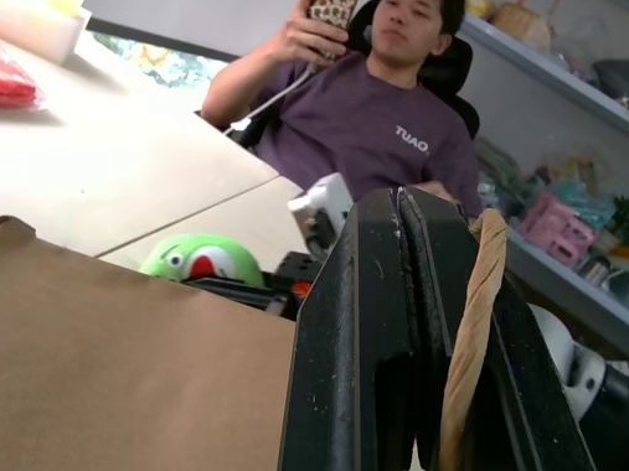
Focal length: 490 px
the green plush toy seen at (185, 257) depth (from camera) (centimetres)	32.1
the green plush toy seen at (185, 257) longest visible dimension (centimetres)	7.1
